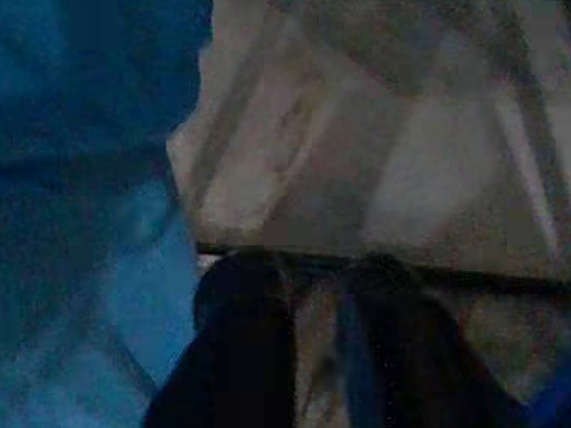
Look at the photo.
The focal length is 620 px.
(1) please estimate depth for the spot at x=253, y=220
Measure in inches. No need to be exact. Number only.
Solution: 33
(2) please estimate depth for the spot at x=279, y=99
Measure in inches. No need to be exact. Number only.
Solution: 36
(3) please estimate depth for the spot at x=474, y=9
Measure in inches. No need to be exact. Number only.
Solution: 39
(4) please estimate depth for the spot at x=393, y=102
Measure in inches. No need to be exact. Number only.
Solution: 36
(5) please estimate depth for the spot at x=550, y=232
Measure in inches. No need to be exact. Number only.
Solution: 31
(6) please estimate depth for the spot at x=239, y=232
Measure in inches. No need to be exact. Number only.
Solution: 32
